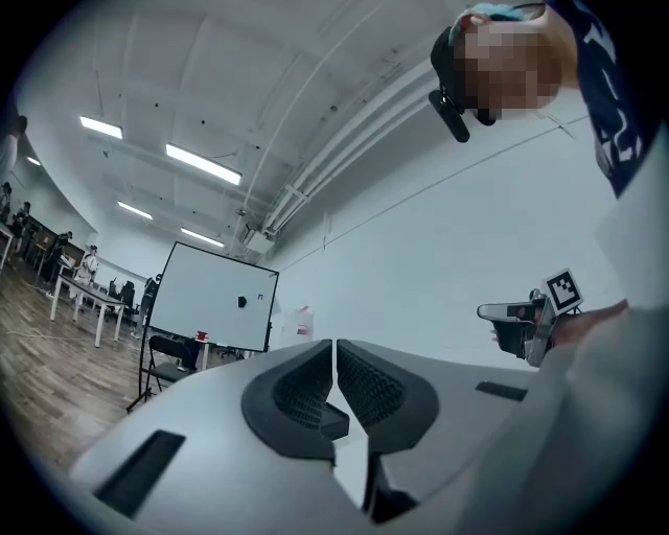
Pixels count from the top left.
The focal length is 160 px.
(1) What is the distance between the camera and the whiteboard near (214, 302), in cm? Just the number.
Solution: 133.8
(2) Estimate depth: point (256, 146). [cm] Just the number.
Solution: 214.0
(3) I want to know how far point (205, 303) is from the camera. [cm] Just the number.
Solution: 128.4
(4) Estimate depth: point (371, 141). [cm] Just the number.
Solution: 126.9
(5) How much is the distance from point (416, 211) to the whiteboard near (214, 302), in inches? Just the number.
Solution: 78.8
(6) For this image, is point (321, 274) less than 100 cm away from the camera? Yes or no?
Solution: No
